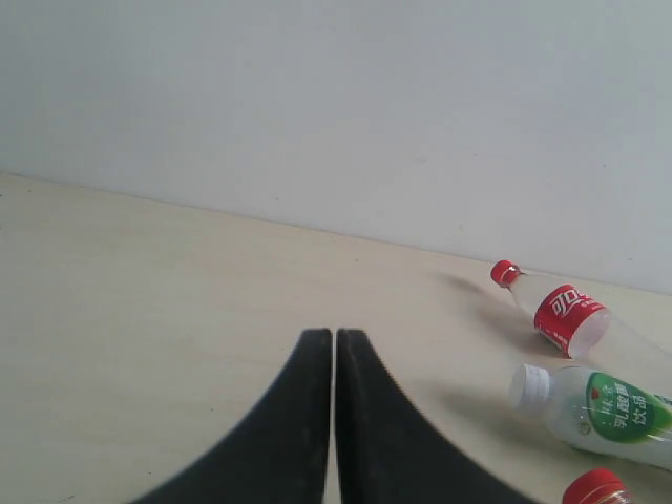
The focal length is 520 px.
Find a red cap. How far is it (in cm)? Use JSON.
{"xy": [599, 483], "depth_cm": 32.8}
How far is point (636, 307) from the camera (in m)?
0.694
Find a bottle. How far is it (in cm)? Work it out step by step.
Pixel: (589, 408)
Edges: (585, 449), (604, 374)
Size in pixels = √((604 - 585)² + (449 - 374)²) = 77 px
Real size ≈ 5.8 cm
Distance from the camera = focal length · real size / size in pixels = 520 · 5.8 / 77 = 39.2 cm
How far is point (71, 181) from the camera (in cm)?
66.4
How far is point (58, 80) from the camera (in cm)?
60.5
